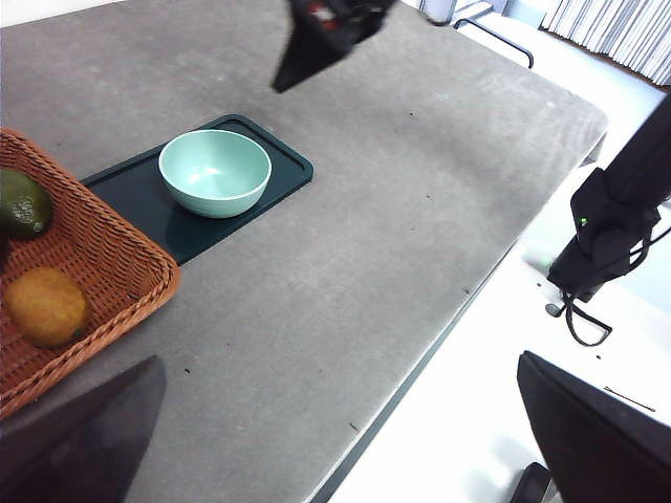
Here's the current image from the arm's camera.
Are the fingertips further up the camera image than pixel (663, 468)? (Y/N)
Y
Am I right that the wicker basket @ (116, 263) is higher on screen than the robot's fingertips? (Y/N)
Y
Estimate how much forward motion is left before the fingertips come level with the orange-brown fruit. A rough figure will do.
246 mm
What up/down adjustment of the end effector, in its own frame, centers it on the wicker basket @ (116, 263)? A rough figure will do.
99 mm down
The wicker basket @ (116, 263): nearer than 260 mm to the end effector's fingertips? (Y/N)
N
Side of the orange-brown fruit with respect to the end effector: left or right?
left
